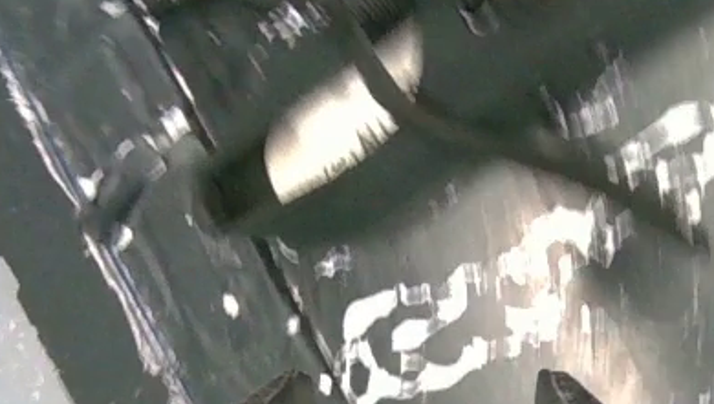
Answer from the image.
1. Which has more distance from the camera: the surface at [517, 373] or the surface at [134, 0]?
The surface at [134, 0].
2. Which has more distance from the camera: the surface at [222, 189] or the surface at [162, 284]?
The surface at [162, 284].
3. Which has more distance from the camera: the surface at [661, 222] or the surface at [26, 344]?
The surface at [26, 344].
